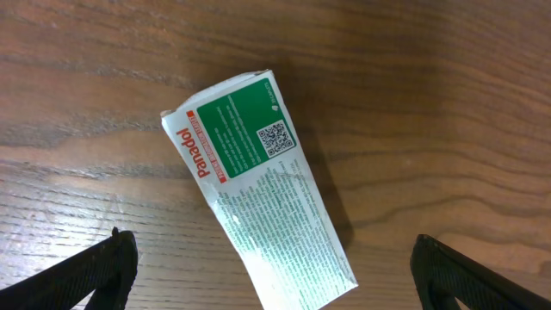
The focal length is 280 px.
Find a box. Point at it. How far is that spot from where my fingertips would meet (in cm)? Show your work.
Where the fingertips would meet: at (272, 256), depth ~ 9.5 cm
Box: at (250, 172), depth ~ 12.1 cm
Ahead = object depth - fingertip depth = 12.1 - 9.5 = 2.6 cm
Right of the fingertips ~ -1.0 cm
Down from the fingertips ~ -2.7 cm
Total distance = sqrt(ahead**2 + right**2 + down**2) = sqrt(2.6**2 + (-1.0)**2 + (-2.7)**2) = 3.9 cm
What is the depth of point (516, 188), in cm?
19.5
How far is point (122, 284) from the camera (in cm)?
8.8
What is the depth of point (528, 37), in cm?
18.3
